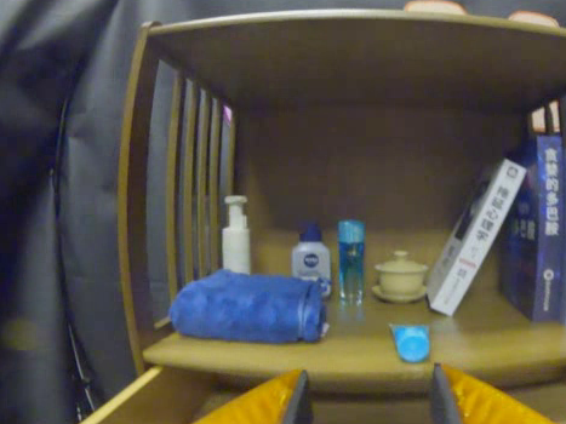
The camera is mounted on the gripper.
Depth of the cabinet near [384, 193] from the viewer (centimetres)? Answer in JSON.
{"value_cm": 67.0}
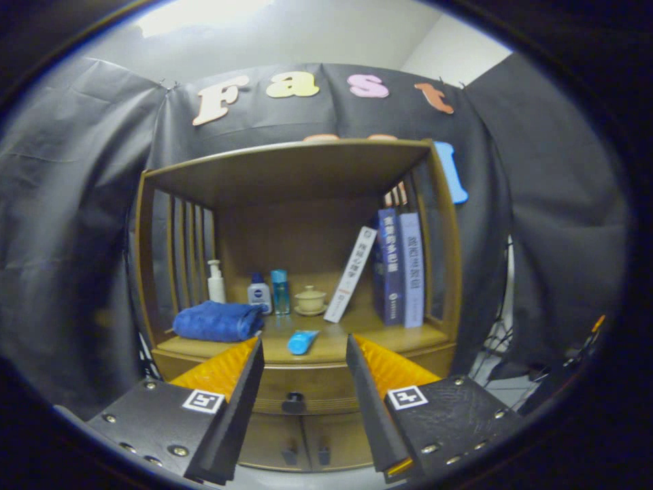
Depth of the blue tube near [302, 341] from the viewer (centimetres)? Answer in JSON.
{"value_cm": 31.4}
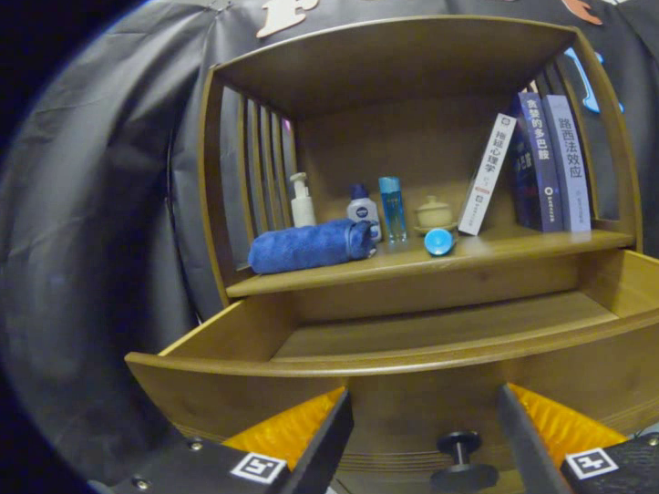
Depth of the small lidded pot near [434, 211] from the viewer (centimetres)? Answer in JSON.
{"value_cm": 52.2}
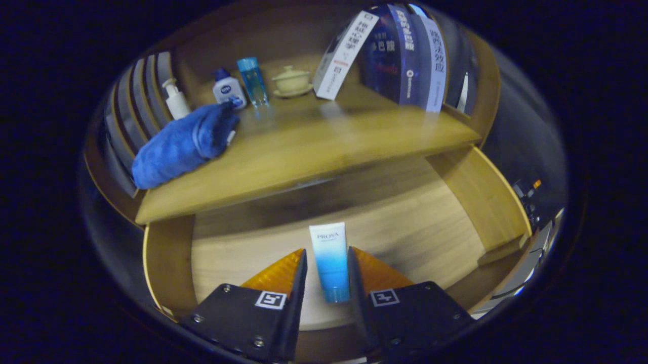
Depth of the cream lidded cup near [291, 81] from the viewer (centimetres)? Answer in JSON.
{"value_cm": 25.0}
